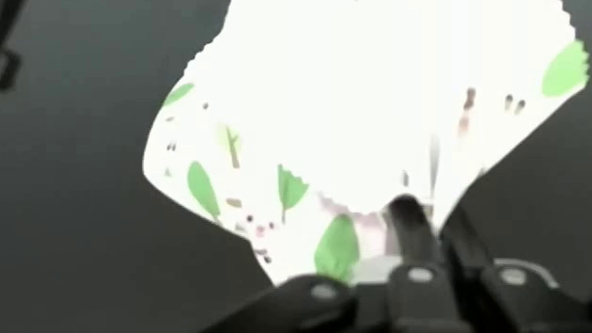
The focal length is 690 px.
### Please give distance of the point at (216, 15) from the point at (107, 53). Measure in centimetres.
7.6 centimeters

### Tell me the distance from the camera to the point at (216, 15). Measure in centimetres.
44.3 centimeters

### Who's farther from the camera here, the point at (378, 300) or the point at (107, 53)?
the point at (107, 53)

